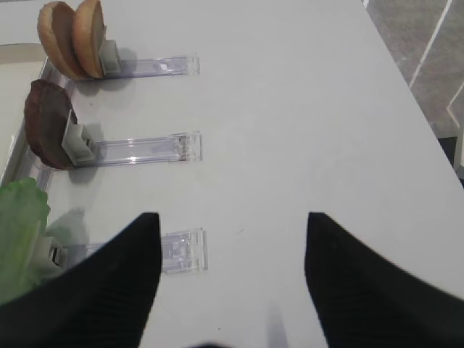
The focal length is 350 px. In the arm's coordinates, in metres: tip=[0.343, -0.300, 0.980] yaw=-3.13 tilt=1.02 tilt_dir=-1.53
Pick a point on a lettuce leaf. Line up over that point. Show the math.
Lettuce leaf: at (21, 232)
Where the gripper would land: below the image
Error right in the image ≈ -0.172 m
Error up in the image ≈ 0.071 m
Image right, in the arm's axes = (cos(yaw), sin(yaw)) = (cos(-3.13), sin(-3.13)) = (-1.000, -0.012)
Image up, in the arm's axes = (-sin(yaw), cos(yaw)) = (0.012, -1.000)
Move = error right × image right + error up × image up = -0.172 × (-1.000, -0.012) + 0.071 × (0.012, -1.000) = (0.173, -0.069) m
New position = tip + move = (0.343, -0.300) + (0.173, -0.069) = (0.516, -0.369) m
Distance to move = √(0.173² + (-0.069)²) = 0.186 m
Lined up already (within 0.02 m)? 0.186 ≥ 0.02, so no
